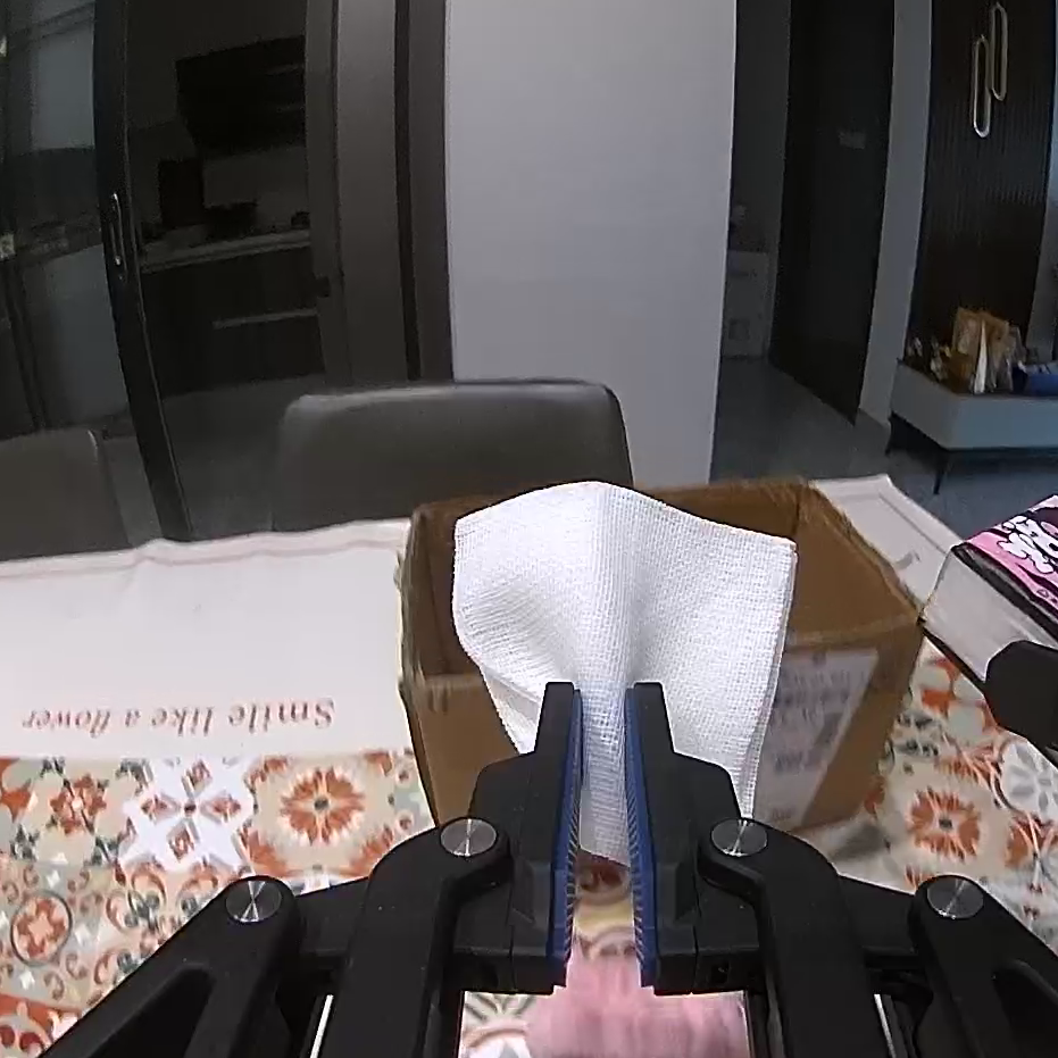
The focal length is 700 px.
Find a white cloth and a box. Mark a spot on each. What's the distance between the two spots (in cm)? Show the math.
White cloth: pixel (593, 586), depth ≈ 14.1 cm
Box: pixel (801, 766), depth ≈ 32.0 cm
Offset in the image plane ≈ 14.5 cm
Depth offset = 32.0 - 14.1 = 17.9 cm
Distance = √(offset in the image plane² + depth offset²) = √(14.5² + 17.9²) = 23.0 cm
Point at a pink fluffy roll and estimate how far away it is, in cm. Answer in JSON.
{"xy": [606, 1033], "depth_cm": 22.0}
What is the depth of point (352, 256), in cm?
141.4
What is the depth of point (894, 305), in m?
2.450
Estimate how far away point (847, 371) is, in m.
2.916
